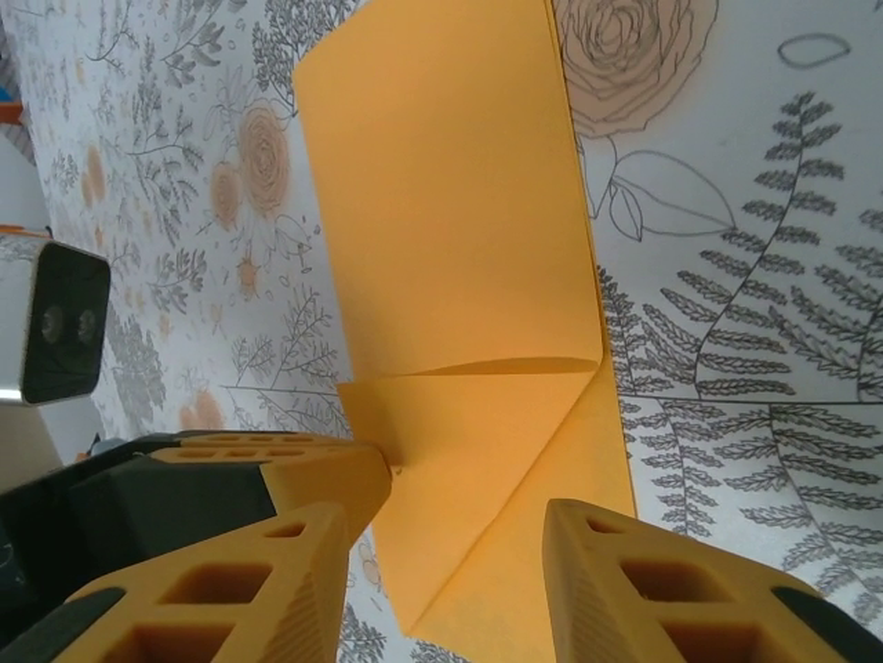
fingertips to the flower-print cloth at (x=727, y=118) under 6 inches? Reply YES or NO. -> YES
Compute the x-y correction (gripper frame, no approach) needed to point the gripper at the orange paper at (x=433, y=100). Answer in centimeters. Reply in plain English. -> To line the gripper up with the orange paper at (x=433, y=100) in its own frame, it should move 0.3 centimeters to the left and 6.3 centimeters up.
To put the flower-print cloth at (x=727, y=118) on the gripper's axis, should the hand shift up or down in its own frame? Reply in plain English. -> To aim directly at the flower-print cloth at (x=727, y=118), the end effector must shift, in its own frame, up.
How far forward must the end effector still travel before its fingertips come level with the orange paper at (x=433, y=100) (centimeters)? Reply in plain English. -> In the pointing direction, the distance still to close between the jaws and the orange paper at (x=433, y=100) is 8.2 centimeters.
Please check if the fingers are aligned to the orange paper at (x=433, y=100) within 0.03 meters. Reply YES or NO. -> NO
